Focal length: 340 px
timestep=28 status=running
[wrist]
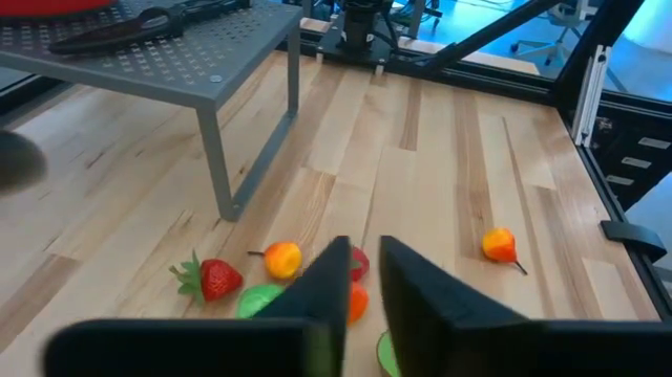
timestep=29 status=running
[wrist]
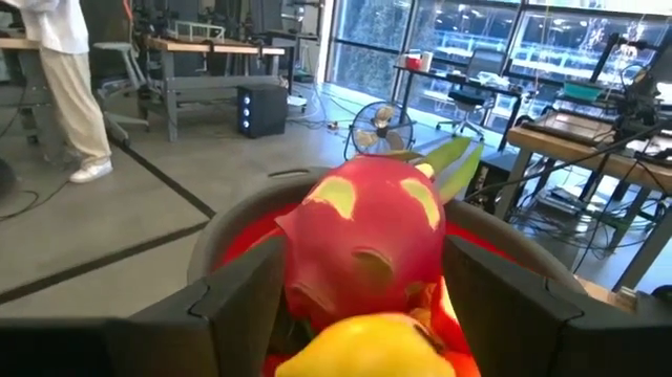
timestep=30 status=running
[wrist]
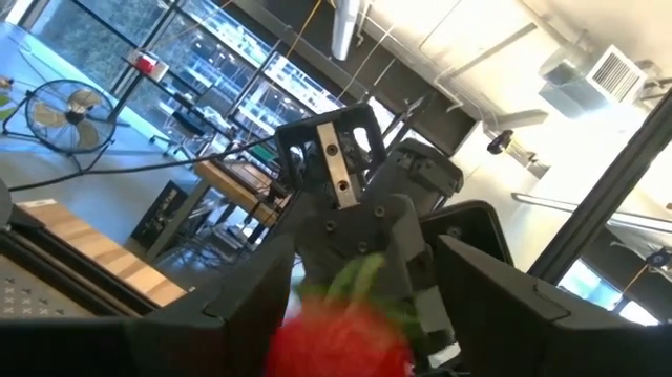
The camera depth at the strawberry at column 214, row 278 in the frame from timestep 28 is 10 in.
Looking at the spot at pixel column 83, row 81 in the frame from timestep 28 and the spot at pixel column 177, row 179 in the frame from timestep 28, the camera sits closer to the spot at pixel column 83, row 81 in the frame from timestep 28.
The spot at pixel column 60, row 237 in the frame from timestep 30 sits 22 in from the camera.
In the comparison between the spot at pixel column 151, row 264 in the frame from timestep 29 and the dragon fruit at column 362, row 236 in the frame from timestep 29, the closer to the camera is the dragon fruit at column 362, row 236 in the frame from timestep 29.
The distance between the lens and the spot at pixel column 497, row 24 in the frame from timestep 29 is 149 in.
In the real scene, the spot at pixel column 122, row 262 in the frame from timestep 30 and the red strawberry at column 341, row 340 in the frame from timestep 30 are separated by 27 in, point to point.
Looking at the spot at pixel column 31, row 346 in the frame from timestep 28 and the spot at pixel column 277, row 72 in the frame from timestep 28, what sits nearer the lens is the spot at pixel column 31, row 346 in the frame from timestep 28.
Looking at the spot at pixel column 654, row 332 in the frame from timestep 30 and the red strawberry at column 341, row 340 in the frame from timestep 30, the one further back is the red strawberry at column 341, row 340 in the frame from timestep 30.
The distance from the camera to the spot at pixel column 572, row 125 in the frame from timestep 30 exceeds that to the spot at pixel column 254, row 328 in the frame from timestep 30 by 129 in.
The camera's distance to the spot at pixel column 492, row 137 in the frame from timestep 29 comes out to 152 in.
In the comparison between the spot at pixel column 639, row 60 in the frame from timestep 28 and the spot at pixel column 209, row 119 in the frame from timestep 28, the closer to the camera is the spot at pixel column 209, row 119 in the frame from timestep 28.
